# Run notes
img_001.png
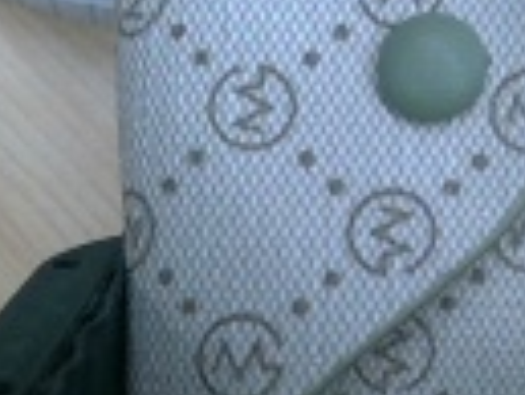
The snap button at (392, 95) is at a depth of 0.083 meters.
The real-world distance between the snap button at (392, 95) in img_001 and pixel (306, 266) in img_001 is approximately 0.018 meters.
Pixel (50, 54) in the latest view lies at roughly 0.244 meters from the camera.
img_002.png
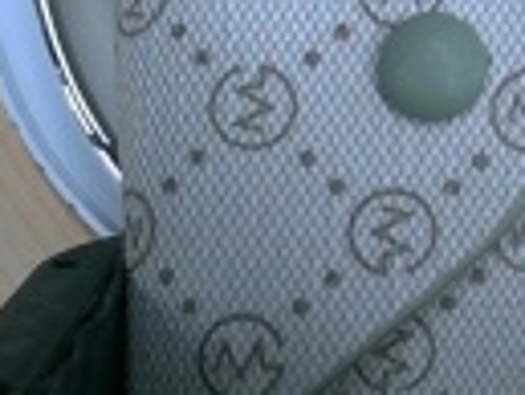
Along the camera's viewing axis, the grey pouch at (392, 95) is 0.083 meters out.
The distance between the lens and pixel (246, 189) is 0.085 meters.
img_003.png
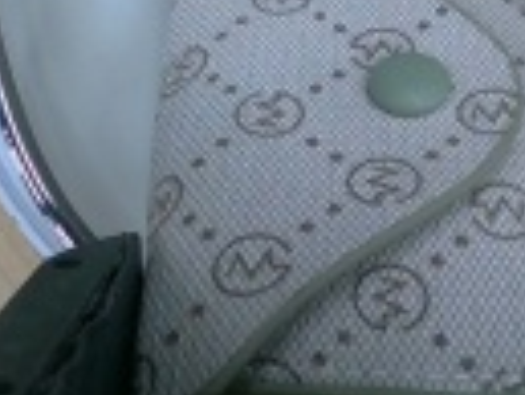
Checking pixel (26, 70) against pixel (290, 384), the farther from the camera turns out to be pixel (26, 70).
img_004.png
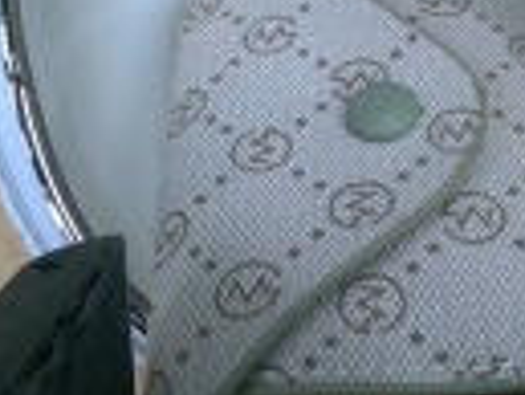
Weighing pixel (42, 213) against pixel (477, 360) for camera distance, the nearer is pixel (477, 360).
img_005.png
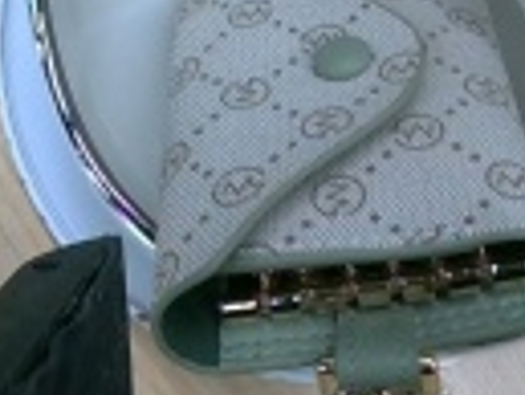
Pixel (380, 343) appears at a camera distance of 0.133 meters.
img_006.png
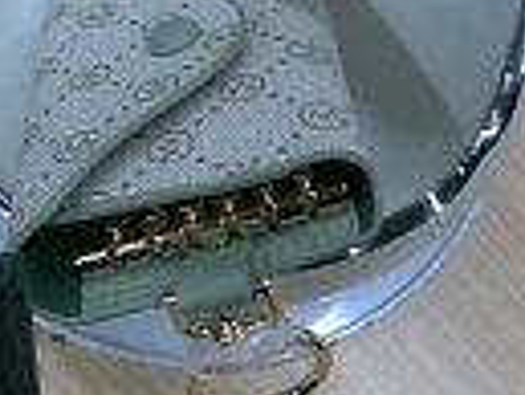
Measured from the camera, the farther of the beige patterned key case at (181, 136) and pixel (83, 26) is pixel (83, 26).
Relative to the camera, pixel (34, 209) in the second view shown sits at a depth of 0.202 meters.
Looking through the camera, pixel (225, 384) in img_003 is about 0.084 meters away.
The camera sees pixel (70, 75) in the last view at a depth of 0.172 meters.
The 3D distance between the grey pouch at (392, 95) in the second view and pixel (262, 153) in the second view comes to 0.013 meters.
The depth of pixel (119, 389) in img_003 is 0.086 meters.
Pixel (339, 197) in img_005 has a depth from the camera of 0.136 meters.
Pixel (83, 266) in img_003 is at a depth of 0.090 meters.
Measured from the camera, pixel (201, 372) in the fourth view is 0.090 meters away.
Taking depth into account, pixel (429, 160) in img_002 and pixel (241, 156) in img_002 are 0.018 meters apart.
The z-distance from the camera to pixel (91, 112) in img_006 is 0.159 meters.
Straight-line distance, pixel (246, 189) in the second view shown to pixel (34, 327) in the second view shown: 0.023 meters.
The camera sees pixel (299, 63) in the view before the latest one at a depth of 0.155 meters.
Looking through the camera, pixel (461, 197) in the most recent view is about 0.159 meters away.
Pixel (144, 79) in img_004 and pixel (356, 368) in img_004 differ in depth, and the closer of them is pixel (356, 368) in img_004.
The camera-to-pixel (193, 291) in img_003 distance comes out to 0.089 meters.
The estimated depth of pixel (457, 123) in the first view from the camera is 0.083 meters.
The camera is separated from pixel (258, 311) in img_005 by 0.138 meters.
